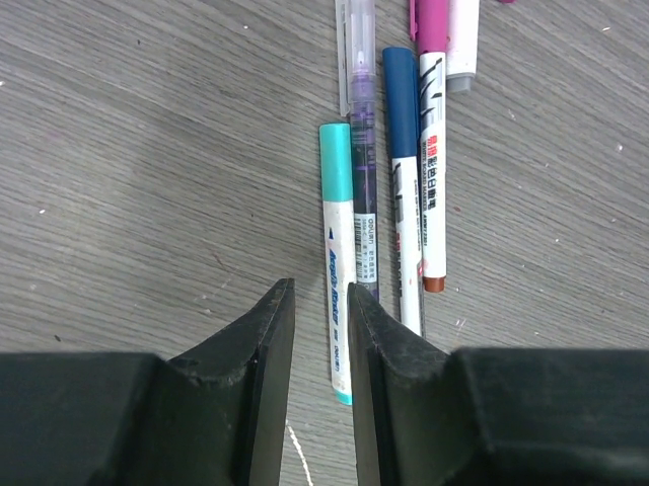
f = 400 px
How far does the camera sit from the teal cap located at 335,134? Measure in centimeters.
15.4 centimeters.
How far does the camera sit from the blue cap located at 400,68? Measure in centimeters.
15.1 centimeters.
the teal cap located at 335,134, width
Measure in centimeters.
Close to 1.2 centimeters.
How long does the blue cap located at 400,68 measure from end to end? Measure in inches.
About 1.6 inches.
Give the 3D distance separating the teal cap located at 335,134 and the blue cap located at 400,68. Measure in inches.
Around 1.4 inches, point to point.
